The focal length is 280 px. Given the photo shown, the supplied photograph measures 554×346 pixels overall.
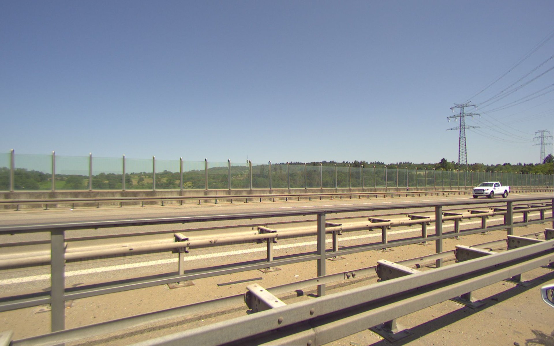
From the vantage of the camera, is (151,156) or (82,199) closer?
(82,199)

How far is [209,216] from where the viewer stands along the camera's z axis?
12.9 meters

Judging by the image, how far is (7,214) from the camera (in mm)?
14418

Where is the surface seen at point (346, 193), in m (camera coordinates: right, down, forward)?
(7.37, 2.00, 31.24)

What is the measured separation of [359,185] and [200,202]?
61.3 ft

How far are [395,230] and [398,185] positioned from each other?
1159 inches

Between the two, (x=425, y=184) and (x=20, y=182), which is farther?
(x=425, y=184)

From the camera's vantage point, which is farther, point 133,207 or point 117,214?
point 133,207

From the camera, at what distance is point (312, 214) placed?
1344 cm

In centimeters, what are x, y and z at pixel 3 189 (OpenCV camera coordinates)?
(-1667, 83, 1717)

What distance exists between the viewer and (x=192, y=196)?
21613mm

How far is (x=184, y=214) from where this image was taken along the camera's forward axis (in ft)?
45.2

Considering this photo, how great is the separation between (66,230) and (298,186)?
20953mm

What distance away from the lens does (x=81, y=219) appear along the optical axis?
1189cm

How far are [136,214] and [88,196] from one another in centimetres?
699

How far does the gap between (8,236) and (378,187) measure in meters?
32.4

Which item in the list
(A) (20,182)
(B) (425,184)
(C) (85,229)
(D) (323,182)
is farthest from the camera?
(B) (425,184)

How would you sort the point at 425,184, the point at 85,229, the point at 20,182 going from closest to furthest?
1. the point at 85,229
2. the point at 20,182
3. the point at 425,184

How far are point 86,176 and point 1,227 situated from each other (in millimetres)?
10241

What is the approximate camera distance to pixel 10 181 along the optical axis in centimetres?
1730

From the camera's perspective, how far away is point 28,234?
8494 mm

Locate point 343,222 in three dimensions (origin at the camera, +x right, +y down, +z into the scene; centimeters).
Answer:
(128, 91, 564)

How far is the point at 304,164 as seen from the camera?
28.4 meters
